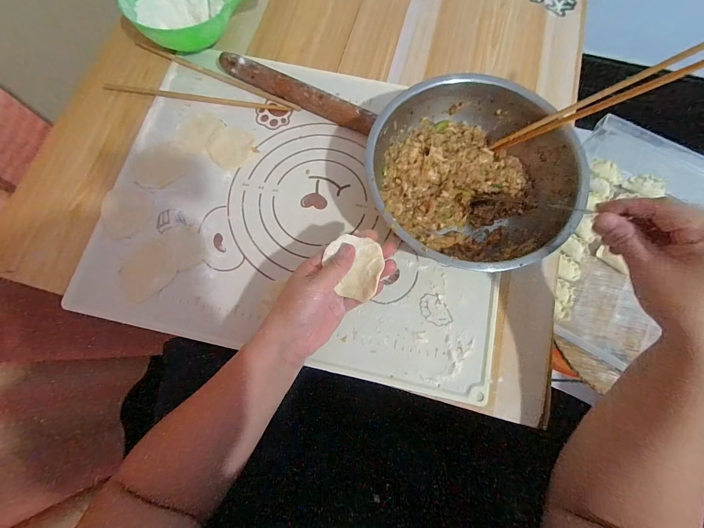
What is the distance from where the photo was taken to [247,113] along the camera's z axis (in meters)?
0.44

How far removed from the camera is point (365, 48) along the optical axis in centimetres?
47.3

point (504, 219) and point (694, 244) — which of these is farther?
point (504, 219)

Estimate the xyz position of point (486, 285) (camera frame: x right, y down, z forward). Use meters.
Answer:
(0.163, 0.026, 0.379)

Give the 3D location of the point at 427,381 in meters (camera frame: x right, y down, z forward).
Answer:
(0.085, 0.133, 0.352)

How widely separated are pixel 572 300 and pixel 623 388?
20.6 cm

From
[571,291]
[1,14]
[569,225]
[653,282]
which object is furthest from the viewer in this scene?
[1,14]

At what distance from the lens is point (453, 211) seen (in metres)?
0.40

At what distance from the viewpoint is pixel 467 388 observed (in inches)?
13.74

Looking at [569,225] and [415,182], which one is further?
[415,182]

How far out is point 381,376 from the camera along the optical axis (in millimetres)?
354

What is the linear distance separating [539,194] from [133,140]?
0.54 m

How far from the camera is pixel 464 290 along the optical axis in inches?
14.92

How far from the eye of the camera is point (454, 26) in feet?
1.59

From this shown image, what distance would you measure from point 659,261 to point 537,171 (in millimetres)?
188

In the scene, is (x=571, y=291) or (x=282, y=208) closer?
(x=282, y=208)

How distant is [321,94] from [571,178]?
31.8 cm

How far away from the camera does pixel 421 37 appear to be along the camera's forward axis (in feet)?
1.57

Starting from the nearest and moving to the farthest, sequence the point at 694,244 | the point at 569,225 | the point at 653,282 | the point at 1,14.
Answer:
the point at 694,244
the point at 653,282
the point at 569,225
the point at 1,14

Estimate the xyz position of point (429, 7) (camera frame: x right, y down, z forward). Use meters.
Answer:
(0.121, -0.402, 0.491)

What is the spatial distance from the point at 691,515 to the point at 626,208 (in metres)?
0.24

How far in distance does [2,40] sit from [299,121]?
603 millimetres

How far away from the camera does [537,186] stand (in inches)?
15.28
